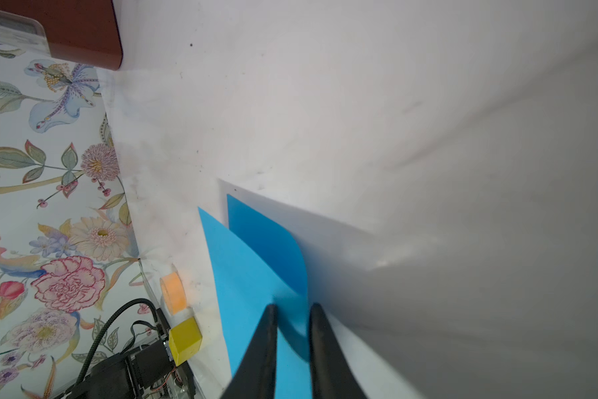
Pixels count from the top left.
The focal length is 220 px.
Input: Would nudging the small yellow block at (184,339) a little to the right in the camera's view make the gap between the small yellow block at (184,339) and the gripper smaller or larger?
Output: smaller
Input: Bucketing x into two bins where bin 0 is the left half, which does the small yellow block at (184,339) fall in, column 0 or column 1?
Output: column 0
